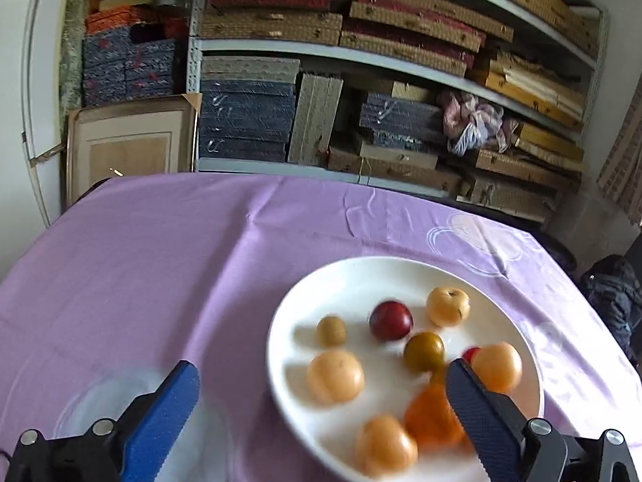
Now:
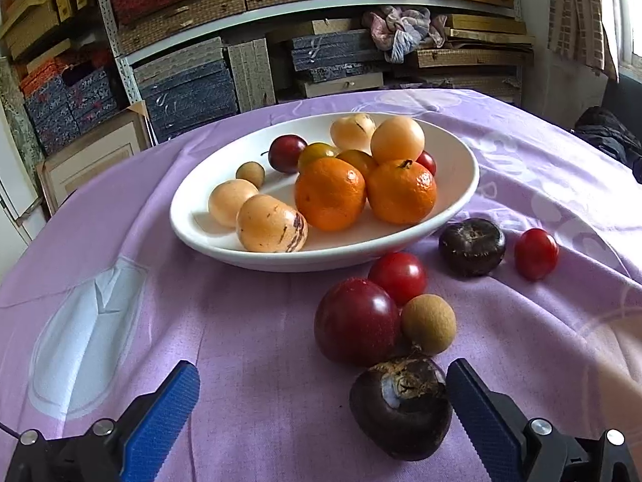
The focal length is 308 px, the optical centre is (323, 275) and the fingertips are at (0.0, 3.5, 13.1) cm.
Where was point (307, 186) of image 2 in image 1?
[428, 418]
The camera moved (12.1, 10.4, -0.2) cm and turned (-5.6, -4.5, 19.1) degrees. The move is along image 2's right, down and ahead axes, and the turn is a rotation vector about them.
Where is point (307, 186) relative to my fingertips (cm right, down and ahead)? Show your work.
Same point in image 1: (428, 418)
Lens distortion: too large to triangulate
Estimated depth ~ 18.6 cm
Right of the camera ~ -1.0 cm
Down from the camera ~ -5.6 cm
Offset = (right, down, depth) - fingertips = (-1.0, -5.6, 18.6) - (0.0, 3.5, 13.1) = (-1.0, -9.1, 5.5) cm
Between the fingers? no
